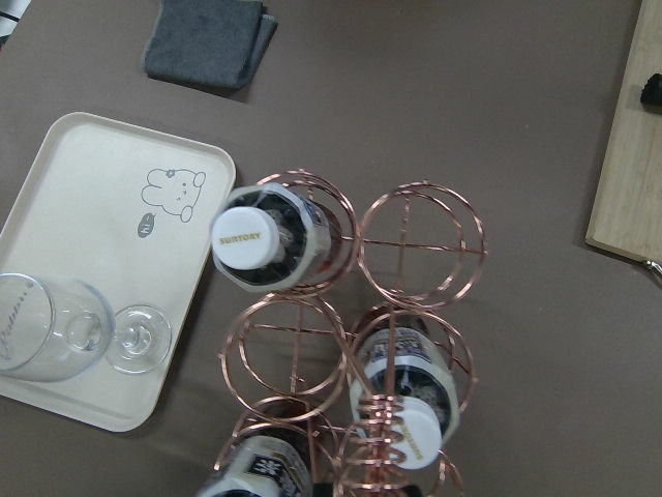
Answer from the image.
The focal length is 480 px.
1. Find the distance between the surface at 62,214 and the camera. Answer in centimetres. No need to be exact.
From the lens, the surface at 62,214 is about 53 centimetres away.
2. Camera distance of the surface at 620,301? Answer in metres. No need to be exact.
The z-distance from the camera to the surface at 620,301 is 0.49 metres.
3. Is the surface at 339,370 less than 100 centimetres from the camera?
yes
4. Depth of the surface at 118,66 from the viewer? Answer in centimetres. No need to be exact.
Relative to the camera, the surface at 118,66 sits at a depth of 57 centimetres.
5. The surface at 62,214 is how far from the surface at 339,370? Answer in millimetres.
The surface at 62,214 lies at a distance from the surface at 339,370 of about 347 millimetres.
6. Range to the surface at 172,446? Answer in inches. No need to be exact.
The surface at 172,446 is at a depth of 18 inches.
